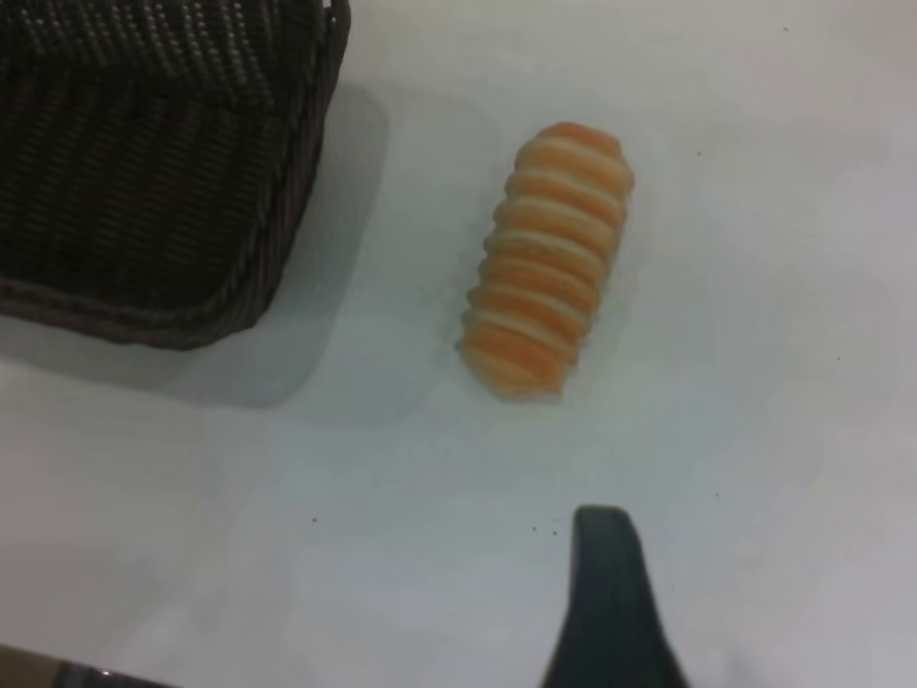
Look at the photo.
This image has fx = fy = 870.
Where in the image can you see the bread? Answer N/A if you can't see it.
(x=548, y=258)
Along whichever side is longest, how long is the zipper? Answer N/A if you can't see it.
N/A
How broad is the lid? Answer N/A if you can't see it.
N/A
